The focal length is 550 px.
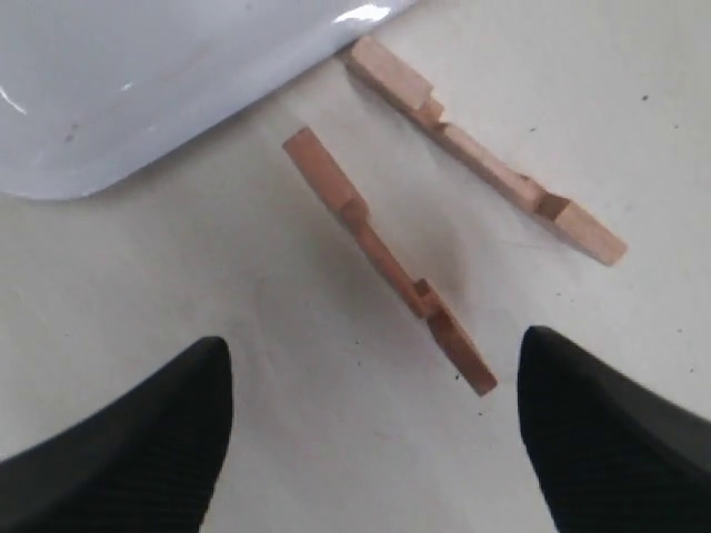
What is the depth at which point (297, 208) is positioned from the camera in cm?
14.4

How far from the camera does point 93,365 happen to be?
0.152 metres

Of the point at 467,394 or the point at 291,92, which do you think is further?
the point at 467,394

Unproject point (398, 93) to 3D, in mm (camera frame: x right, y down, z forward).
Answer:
(10, -36, 130)

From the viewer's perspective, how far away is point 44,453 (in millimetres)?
71

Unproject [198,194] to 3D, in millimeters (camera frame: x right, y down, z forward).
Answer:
(-40, -13, 142)

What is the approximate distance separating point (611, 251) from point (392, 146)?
60mm

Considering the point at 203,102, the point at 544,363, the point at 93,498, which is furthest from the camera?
the point at 203,102

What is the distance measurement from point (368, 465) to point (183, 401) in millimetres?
89

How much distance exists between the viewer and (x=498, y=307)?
155 millimetres

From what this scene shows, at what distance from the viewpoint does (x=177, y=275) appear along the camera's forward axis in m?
0.147

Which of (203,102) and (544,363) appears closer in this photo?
(544,363)

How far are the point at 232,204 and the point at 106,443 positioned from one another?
7.8 cm

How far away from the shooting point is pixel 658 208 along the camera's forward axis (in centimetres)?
15.0

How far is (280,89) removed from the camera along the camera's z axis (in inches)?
5.37

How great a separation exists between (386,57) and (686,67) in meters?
0.079

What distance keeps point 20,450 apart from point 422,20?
161mm

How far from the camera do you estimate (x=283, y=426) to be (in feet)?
0.526

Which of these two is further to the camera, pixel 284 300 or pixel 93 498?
pixel 284 300

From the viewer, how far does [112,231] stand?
143mm

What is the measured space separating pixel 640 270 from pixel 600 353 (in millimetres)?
27

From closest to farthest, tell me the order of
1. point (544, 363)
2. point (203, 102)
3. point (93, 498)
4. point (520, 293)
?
point (93, 498), point (544, 363), point (203, 102), point (520, 293)

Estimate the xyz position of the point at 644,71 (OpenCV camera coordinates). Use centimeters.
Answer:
(7.4, -4.4, 14.1)
